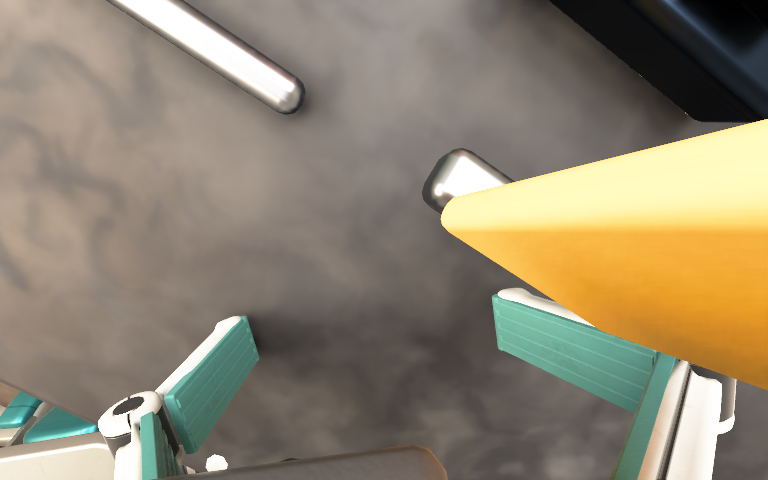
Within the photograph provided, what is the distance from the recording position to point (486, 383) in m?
0.19

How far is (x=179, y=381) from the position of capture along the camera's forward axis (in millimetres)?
126

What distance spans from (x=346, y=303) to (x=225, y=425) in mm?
103

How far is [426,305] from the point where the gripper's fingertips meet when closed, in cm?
2.0

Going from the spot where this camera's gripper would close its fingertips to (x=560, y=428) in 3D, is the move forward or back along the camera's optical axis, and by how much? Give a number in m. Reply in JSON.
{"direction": "forward", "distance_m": 0.028}

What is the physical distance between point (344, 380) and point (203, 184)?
4.65 inches

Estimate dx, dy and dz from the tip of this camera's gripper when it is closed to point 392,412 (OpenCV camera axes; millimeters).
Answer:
(3, 57, 27)

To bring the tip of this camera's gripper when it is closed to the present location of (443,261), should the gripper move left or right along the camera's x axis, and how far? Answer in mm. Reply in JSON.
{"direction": "right", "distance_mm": 26}

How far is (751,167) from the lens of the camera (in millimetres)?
26

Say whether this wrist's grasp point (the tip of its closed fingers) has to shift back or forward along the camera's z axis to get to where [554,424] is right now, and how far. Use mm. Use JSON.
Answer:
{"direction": "forward", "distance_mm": 27}

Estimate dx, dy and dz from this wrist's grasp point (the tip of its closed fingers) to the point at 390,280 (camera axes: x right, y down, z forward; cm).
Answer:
(0.1, -1.8, 0.2)

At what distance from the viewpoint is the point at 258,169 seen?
15.5cm

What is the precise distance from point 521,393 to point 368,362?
83 mm

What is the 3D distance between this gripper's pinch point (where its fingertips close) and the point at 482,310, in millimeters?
46

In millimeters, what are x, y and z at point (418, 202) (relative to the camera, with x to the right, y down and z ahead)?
(15, -16, 159)

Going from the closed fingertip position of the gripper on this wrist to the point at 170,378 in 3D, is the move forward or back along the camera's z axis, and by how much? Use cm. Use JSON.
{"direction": "back", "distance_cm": 4.0}

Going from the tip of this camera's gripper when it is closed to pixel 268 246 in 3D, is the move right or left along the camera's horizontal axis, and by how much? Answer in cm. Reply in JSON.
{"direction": "left", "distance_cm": 5.5}

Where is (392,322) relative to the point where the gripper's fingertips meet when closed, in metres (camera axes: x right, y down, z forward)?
(0.002, 0.004, 0.009)

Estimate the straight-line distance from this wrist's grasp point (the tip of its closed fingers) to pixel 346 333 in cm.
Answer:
2.6

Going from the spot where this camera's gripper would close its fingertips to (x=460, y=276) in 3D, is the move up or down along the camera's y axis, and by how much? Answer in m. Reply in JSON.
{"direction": "up", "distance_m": 0.020}
